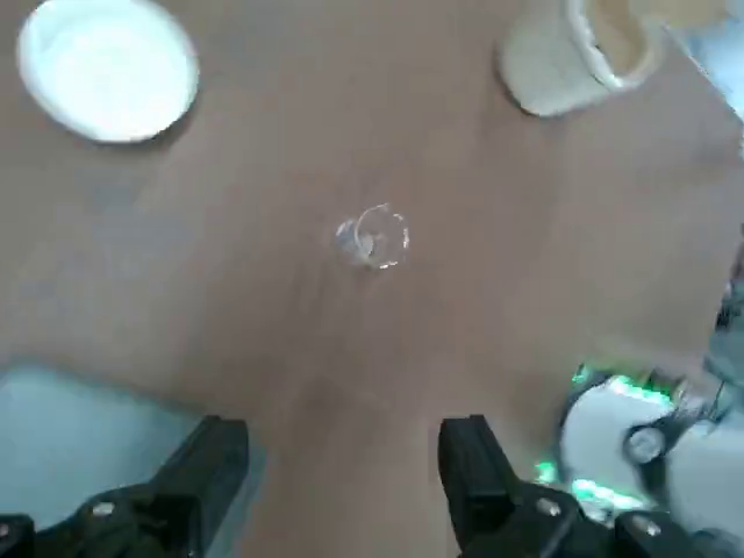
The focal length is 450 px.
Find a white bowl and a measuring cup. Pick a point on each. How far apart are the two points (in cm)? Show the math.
White bowl: at (108, 70), depth: about 38.3 cm
Measuring cup: at (373, 237), depth: about 51.3 cm
Offset in the image plane: about 26.2 cm
Depth offset = 51.3 - 38.3 = 13.0 cm
Straight-line distance = sqrt(offset in the image plane^2 + depth offset^2) = sqrt(26.2^2 + 13.0^2) = 29.2 cm
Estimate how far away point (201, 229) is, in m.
0.43
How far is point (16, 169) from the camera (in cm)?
37.0
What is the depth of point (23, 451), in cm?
36.7
